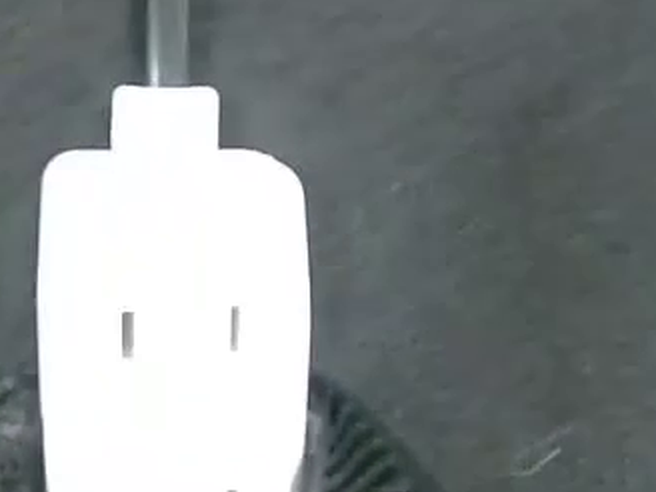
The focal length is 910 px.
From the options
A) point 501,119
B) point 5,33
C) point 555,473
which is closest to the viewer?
point 5,33

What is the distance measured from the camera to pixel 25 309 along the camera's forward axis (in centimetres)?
10.4

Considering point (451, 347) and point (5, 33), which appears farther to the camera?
point (451, 347)

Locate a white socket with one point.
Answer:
(167, 339)

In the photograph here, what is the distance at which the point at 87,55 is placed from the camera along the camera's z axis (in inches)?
3.85

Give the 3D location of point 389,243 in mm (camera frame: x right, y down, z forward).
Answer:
(8, 0, 117)

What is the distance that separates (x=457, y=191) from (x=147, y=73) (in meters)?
0.042

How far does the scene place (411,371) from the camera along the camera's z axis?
12.4 centimetres

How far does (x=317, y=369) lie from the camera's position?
0.393 ft

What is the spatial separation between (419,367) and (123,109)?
5.3cm

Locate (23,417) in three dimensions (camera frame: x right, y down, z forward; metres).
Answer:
(-0.036, 0.020, 0.104)

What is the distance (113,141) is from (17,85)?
0.47 inches

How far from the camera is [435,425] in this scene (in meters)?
0.128

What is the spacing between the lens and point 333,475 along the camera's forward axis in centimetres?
10.4

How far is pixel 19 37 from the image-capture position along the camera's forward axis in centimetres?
9.5

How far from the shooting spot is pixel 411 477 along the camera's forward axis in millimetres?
103

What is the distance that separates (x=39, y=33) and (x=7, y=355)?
0.038 meters

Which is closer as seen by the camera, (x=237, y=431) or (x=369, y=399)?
(x=237, y=431)
